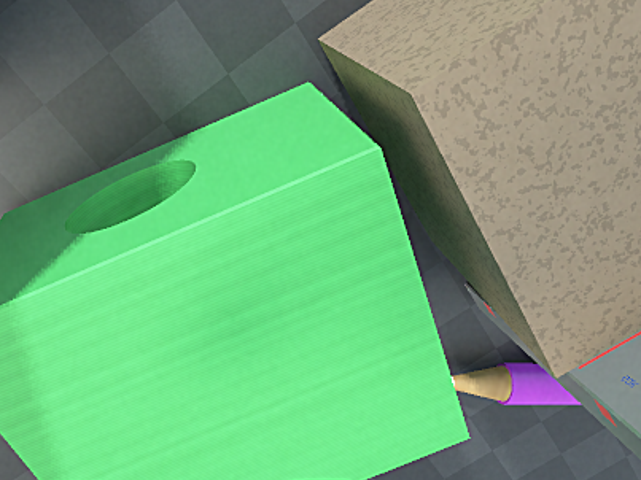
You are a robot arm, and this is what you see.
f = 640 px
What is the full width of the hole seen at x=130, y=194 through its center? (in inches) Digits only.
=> 1.2
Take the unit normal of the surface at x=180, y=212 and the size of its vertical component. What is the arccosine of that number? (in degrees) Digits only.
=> 90
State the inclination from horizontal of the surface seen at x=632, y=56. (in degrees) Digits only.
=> 0
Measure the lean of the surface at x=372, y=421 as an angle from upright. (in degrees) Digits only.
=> 90
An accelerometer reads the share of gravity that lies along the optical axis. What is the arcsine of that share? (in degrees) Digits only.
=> 64
